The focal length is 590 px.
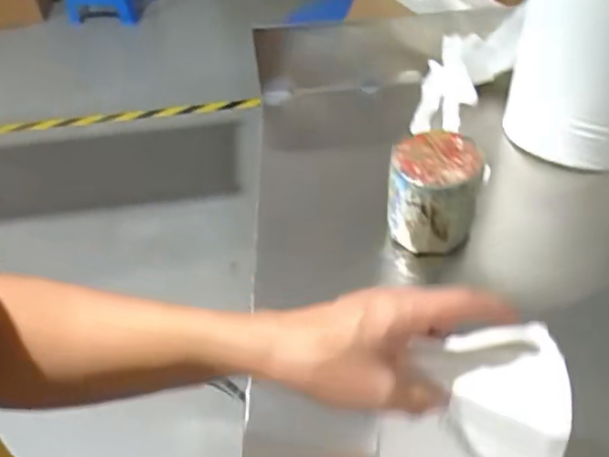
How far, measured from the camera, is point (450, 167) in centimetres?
53.5

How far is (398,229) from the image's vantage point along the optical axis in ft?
1.93

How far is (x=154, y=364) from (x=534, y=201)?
0.52m

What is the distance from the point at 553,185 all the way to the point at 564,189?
0.048 feet

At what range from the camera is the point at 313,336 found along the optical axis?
1.077ft

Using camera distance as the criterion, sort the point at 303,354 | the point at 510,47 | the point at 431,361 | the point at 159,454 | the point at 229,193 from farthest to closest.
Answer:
the point at 229,193, the point at 159,454, the point at 510,47, the point at 431,361, the point at 303,354

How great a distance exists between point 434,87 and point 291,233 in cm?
36.4

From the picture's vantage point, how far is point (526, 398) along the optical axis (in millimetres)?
338

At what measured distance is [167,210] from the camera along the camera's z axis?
2.09 m

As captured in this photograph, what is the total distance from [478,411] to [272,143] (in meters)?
0.56

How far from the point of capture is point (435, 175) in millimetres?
531

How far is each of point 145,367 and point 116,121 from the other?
224.8 centimetres

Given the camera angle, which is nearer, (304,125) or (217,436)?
(304,125)

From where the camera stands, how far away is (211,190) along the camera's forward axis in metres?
2.35

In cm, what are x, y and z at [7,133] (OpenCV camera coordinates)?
(-123.7, -39.5, 245.3)

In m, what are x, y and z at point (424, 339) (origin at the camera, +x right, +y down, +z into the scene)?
(0.077, 0.071, 0.375)

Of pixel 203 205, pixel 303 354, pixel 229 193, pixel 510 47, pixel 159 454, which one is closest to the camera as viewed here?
pixel 303 354

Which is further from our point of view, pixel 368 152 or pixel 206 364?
pixel 368 152

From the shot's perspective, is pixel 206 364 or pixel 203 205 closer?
pixel 206 364

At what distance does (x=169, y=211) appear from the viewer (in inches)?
82.29

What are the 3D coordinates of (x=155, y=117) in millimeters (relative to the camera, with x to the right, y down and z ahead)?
(-624, -467, 2471)

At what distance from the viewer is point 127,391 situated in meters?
0.37

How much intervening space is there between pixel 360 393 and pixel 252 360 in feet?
0.21
